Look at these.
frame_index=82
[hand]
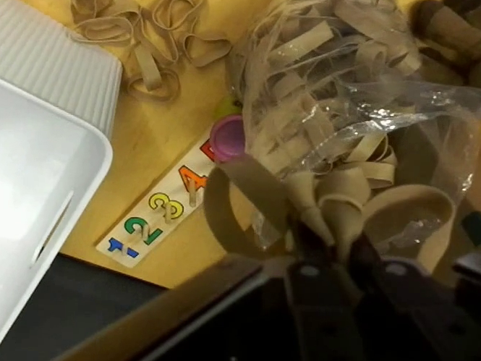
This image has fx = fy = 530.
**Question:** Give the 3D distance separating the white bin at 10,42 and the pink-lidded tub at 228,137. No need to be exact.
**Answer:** 20 cm

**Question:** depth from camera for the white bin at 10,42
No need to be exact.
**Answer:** 39 cm

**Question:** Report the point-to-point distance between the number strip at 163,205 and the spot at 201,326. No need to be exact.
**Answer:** 49 cm

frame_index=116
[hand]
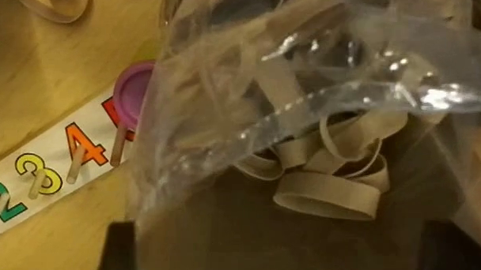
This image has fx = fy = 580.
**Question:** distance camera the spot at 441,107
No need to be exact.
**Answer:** 17 cm

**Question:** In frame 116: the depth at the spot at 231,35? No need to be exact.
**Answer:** 19 cm

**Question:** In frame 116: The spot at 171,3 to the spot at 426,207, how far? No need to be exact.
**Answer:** 18 cm

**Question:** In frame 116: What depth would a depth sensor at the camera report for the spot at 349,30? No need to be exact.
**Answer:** 18 cm

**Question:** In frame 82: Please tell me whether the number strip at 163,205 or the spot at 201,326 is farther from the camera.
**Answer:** the number strip at 163,205

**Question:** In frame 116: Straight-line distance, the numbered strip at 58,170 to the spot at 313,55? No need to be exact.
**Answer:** 31 cm

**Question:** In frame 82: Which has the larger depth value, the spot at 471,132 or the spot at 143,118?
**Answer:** the spot at 143,118

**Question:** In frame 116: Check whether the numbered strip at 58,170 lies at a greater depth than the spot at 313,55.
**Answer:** yes

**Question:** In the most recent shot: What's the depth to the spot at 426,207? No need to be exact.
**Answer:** 27 cm

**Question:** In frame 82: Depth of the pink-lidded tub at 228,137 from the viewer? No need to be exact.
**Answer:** 50 cm

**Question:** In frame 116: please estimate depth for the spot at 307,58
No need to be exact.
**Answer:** 17 cm

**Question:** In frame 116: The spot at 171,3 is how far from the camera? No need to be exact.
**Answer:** 34 cm

